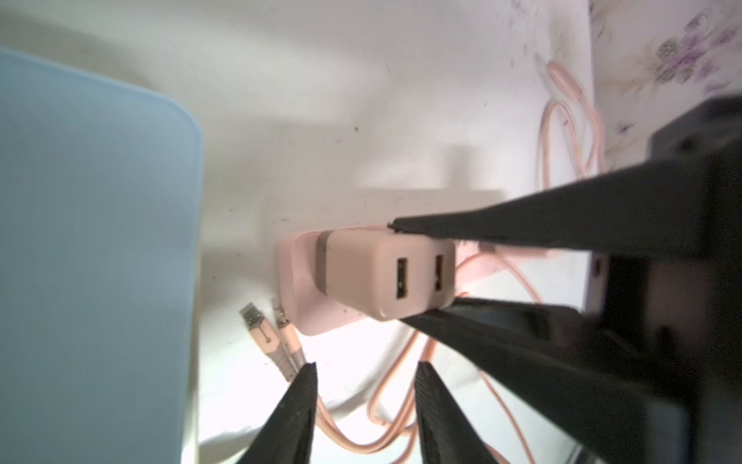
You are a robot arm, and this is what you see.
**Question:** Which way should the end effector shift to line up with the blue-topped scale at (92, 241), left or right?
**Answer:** That's left.

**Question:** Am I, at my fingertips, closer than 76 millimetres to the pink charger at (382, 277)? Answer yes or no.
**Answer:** yes

